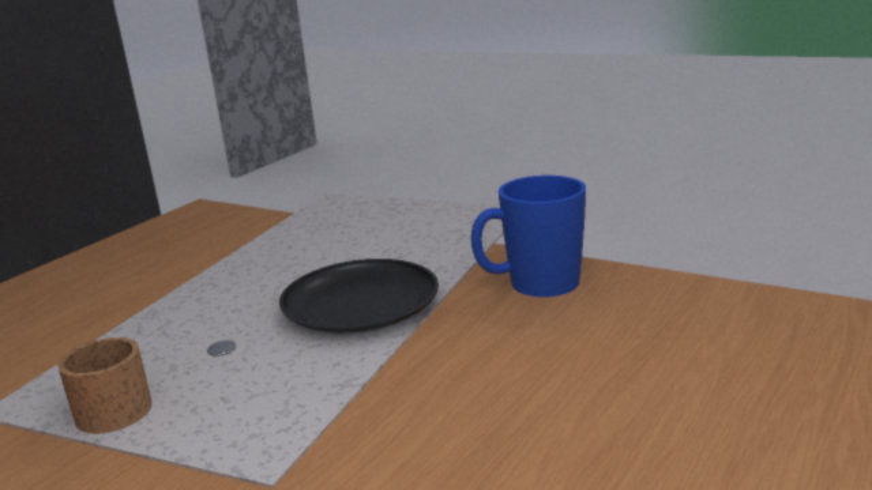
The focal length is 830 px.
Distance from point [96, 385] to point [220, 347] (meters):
0.131
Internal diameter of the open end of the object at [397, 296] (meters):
0.138
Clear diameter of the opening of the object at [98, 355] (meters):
0.048
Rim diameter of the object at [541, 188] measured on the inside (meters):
0.070
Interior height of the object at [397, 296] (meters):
0.012
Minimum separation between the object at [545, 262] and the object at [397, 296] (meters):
0.040
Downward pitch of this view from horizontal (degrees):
22
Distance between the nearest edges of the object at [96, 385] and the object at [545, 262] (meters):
0.294
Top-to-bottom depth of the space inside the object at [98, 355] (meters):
0.044
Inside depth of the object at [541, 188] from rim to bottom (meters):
0.089
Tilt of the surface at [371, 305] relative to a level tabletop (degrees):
0
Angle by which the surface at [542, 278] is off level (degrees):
84
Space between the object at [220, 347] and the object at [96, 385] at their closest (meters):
0.066
